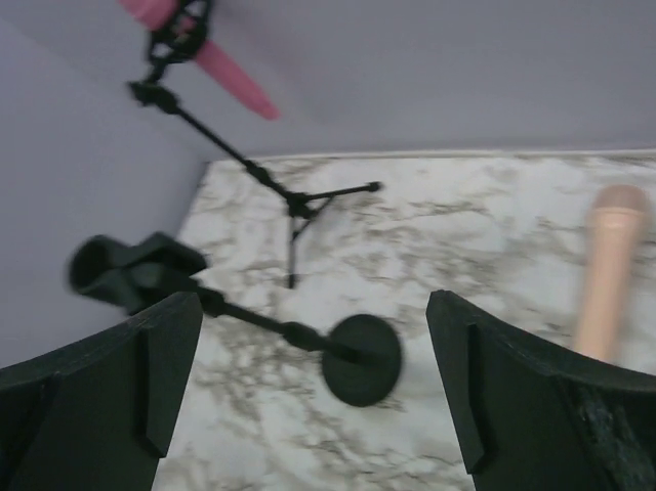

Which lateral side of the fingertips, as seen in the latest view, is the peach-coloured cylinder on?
right
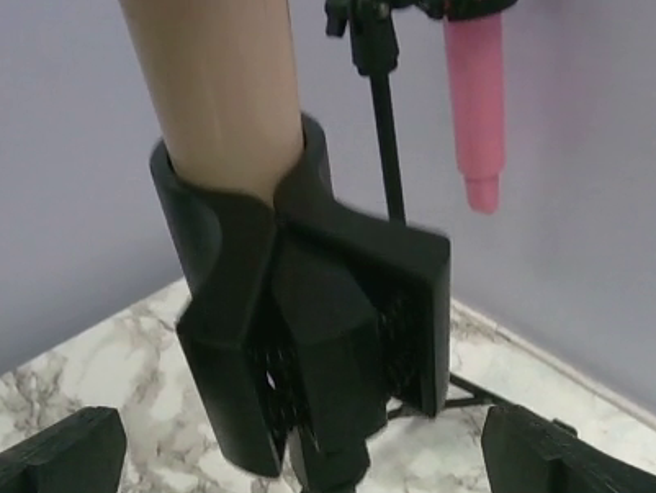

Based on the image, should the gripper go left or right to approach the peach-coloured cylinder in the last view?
left
